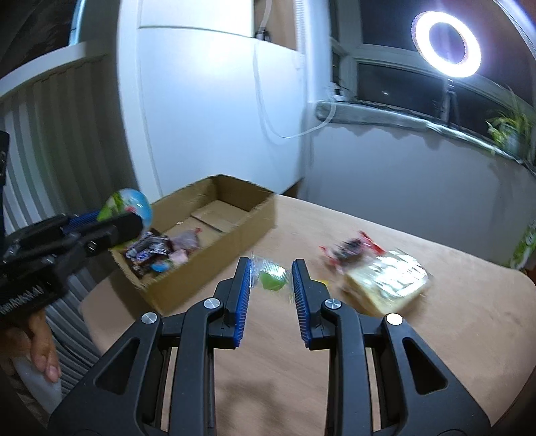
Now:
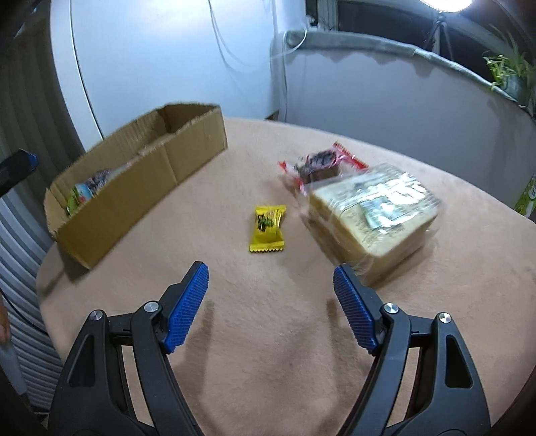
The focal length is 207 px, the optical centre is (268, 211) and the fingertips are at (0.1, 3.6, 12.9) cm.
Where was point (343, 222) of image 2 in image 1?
[366, 294]
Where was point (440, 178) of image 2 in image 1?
[437, 252]
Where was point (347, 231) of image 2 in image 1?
[369, 300]
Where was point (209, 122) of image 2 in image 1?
[269, 207]
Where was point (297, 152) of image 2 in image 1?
[331, 235]
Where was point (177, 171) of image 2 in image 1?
[241, 245]
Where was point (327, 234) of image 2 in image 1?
[355, 301]
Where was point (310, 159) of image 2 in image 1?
[344, 245]
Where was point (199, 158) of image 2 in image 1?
[256, 235]
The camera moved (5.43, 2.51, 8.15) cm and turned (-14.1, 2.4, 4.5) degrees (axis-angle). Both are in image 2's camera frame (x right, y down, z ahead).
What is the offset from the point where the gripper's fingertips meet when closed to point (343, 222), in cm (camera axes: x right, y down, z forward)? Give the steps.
Same point in image 1: (366, 294)
Lens distortion: too large to triangulate
Estimated depth ≈ 14.0 cm
Right of the camera ≈ 5.3 cm
Down from the camera ≈ 0.7 cm
Offset = (right, down, depth) − fingertips = (5.3, 0.7, 14.0) − (0.1, 3.6, 12.9) = (5.2, -2.9, 1.1) cm
Is that point where the fingertips would close? no
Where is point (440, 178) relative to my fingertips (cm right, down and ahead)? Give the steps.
Same point in image 1: (437, 252)
Lens distortion: too large to triangulate
Estimated depth ≈ 21.2 cm
Right of the camera ≈ 24.1 cm
Down from the camera ≈ -4.6 cm
Offset = (right, down, depth) − fingertips = (24.1, -4.6, 21.2) − (0.1, 3.6, 12.9) = (24.0, -8.2, 8.3) cm
Is that point where the fingertips would close? no
